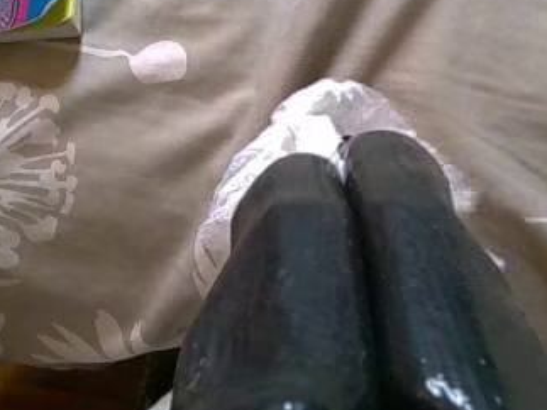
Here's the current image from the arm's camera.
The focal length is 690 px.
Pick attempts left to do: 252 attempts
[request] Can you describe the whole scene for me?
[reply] Two dark, shiny gripper fingers reach over a crumpled white item lying on brownish fabric. The fabric has a pale floral pattern, and the corner of a colourful book-like object shows at the top left.
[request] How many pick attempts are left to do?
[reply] 252 attempts
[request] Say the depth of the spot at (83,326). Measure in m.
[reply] 0.310
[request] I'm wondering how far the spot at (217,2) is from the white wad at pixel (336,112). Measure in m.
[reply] 0.174
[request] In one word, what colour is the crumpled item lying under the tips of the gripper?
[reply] White
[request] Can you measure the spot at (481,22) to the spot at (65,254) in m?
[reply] 0.210
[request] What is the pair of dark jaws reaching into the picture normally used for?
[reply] It is used for gripping and picking up objects.
